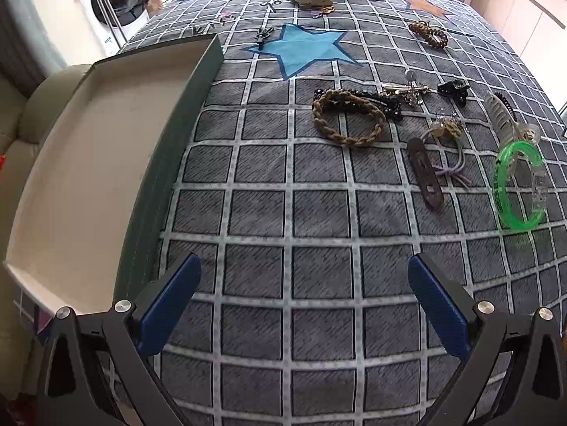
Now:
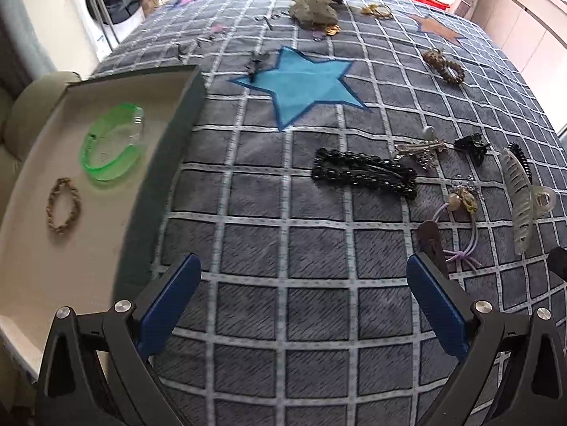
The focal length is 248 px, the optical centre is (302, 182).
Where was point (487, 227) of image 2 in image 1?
[474, 154]
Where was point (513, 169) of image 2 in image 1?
[495, 108]
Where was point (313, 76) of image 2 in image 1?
[312, 43]
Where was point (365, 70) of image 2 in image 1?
[356, 37]
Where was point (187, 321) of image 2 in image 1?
[202, 226]
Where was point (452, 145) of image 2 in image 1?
[435, 90]
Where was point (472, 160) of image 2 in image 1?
[455, 103]
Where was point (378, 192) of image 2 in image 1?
[369, 119]
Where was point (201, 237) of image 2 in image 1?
[219, 157]
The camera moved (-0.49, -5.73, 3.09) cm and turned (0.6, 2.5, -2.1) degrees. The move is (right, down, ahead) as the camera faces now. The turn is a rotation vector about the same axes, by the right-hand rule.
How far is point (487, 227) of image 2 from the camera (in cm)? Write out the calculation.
Match in image 1: (474, 154)
Lens distortion: too large to triangulate
Estimated depth ~ 16.7 cm
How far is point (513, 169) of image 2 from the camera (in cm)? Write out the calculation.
Match in image 1: (495, 108)
Lens distortion: too large to triangulate
Estimated depth ~ 17.8 cm
